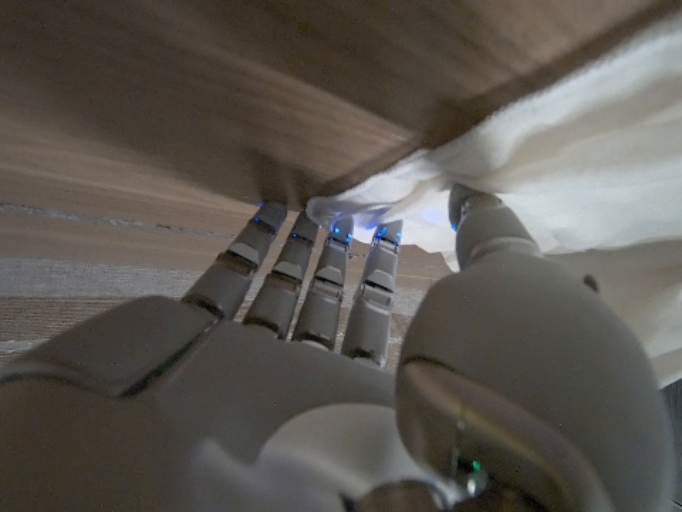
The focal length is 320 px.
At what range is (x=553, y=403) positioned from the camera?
44 mm

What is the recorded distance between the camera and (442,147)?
0.109 m

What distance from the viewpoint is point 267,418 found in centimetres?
5.9

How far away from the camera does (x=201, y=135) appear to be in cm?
11.4

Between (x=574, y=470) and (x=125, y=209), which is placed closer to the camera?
(x=574, y=470)

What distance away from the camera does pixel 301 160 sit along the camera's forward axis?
12.8 centimetres

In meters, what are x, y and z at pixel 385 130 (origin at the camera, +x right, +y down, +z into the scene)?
(0.015, -0.038, 0.106)

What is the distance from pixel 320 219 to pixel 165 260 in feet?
0.935

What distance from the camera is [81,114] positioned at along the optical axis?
0.342 ft

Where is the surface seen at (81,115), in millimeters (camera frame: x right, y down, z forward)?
(-83, -41, 105)

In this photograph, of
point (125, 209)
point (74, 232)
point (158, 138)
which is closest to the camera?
point (158, 138)

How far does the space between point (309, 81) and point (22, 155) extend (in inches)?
5.05

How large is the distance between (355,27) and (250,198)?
0.113 m

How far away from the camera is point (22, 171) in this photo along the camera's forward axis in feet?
0.482

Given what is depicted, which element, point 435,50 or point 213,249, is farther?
point 213,249

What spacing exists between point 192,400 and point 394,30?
81mm

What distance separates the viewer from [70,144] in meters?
0.122

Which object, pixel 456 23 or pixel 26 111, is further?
pixel 26 111

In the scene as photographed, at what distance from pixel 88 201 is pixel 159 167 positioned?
76 mm

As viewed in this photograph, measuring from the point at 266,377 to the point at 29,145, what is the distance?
133mm

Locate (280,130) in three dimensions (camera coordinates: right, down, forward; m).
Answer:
(-0.020, -0.039, 0.108)

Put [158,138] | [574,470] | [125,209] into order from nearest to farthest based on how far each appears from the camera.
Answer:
[574,470]
[158,138]
[125,209]

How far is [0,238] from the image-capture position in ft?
0.904
